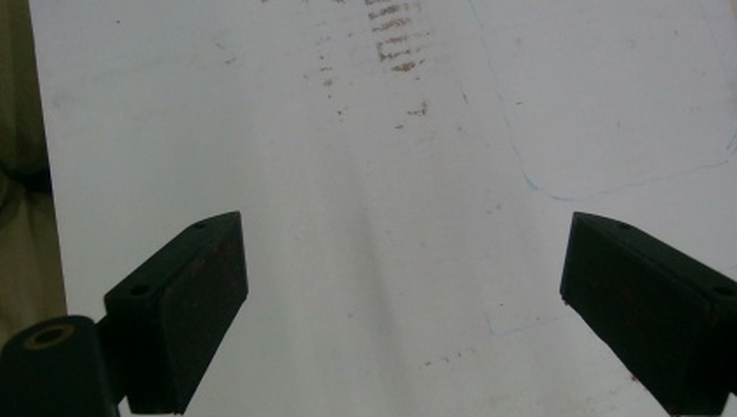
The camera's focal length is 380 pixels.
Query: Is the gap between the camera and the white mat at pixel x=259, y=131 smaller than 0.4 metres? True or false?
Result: True.
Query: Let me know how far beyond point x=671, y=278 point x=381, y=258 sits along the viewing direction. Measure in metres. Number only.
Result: 0.177
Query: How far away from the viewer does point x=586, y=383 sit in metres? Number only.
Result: 0.240
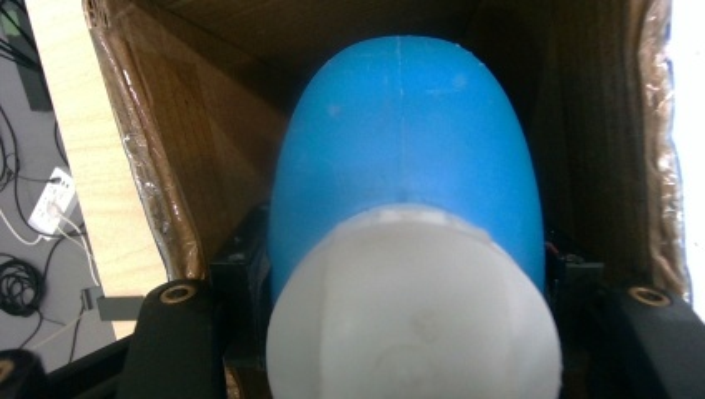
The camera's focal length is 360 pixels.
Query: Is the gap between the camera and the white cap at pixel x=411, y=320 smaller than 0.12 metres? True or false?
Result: True.
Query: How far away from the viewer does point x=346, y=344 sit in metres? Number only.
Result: 0.053
